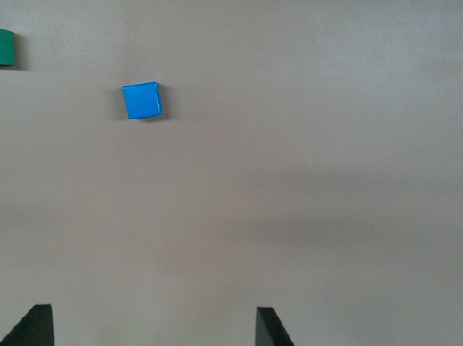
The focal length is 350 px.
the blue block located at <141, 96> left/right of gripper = left
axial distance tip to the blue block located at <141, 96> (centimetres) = 36.7
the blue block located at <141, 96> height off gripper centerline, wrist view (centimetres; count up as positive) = +15.6
